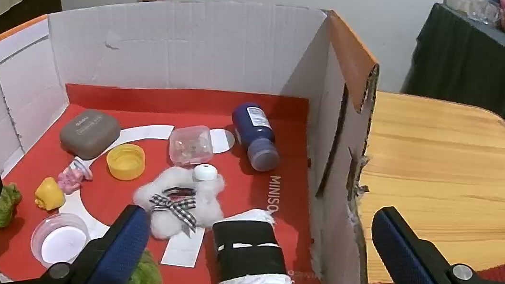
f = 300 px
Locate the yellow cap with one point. (125, 161)
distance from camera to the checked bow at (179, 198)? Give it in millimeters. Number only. 176
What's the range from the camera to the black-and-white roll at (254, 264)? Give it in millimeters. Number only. 129
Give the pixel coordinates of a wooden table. (452, 167)
